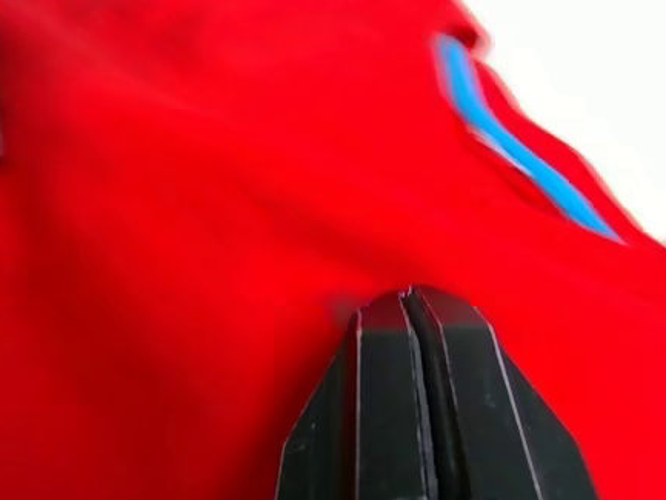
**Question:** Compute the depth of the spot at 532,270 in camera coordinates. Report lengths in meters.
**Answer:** 0.114 m

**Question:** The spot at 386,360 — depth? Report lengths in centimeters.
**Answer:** 6.8 cm

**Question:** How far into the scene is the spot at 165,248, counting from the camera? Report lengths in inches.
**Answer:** 3.9 in

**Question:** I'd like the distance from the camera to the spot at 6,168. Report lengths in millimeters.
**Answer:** 112 mm

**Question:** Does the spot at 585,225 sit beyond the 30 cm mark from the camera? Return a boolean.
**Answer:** False

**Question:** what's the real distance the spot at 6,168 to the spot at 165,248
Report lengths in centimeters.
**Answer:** 3.6 cm

